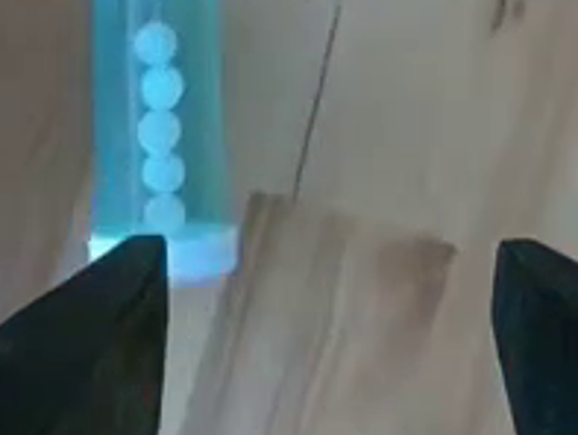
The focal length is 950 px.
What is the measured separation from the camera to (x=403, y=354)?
0.202 metres

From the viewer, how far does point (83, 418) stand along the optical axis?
6.9cm

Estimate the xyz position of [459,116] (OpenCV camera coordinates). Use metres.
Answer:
(0.035, -0.021, 0.194)

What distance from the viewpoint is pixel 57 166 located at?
187mm

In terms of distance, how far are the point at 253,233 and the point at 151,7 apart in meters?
0.050

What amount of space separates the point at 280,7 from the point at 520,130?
5.6cm

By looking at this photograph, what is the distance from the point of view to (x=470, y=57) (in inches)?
7.56

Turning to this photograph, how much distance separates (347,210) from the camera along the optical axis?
0.641 feet

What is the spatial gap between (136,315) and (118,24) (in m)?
0.106

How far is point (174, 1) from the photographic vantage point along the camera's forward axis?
0.179 meters

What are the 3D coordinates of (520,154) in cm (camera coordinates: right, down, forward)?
(4.8, -1.3, 19.7)

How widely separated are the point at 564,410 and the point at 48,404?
0.049 meters

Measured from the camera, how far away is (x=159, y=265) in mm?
99

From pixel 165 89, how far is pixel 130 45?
1.1 cm

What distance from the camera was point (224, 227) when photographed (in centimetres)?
18.4

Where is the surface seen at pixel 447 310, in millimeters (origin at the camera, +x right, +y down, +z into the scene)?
(33, 19, 202)

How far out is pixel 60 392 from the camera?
0.227 feet

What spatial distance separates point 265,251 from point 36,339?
118 mm
